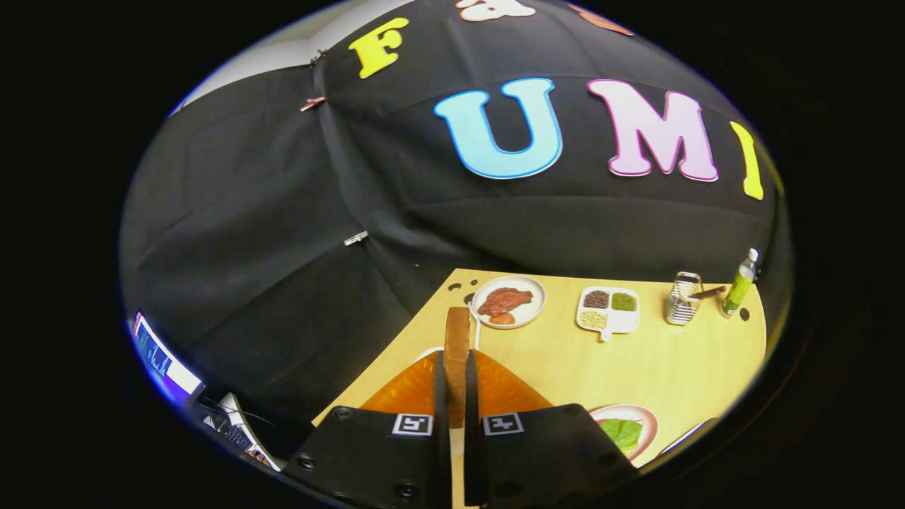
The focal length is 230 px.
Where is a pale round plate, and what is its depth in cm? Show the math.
Pixel: (523, 283)
Opposite edges: (471, 301), (544, 301)
Size in the image = 544 - 471 = 73 px
Actual size: about 20.5 cm
Distance = focal length * actual size / size in the image = 230 * 20.5 / 73 = 64.6 cm
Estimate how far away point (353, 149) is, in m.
0.724
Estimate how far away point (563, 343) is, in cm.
45.3
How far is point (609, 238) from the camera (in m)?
0.562
